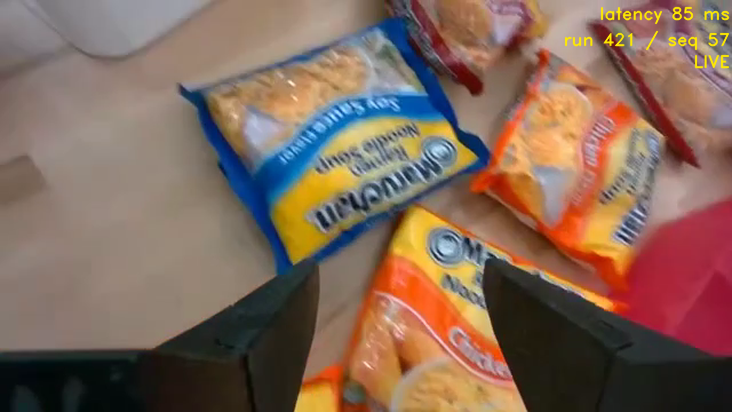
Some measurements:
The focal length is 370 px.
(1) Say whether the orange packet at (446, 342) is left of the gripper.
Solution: Nope.
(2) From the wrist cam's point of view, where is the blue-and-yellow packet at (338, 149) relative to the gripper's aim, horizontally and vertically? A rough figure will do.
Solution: Left: 27 mm and up: 18 mm.
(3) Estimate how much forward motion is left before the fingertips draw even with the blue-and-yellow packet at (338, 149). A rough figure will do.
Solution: About 98 mm.
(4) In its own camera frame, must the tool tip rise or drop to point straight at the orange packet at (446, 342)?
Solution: Down.
